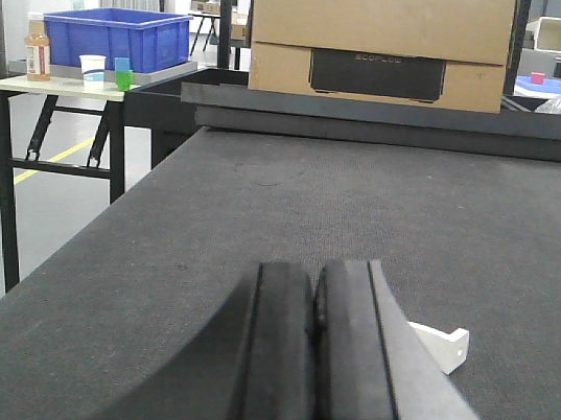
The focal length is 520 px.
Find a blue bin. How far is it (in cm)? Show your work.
Location: (153, 38)
Opposite edges: (47, 33), (188, 45)
Size in pixels = sqrt((188 - 47)^2 + (45 - 33)^2) = 142 px
Physical size ≈ 46.8 cm
Distance = focal length * physical size / size in pixels = 520 * 46.8 / 142 = 171.4 cm
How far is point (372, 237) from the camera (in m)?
0.569
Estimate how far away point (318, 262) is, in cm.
50.5
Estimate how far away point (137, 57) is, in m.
1.531
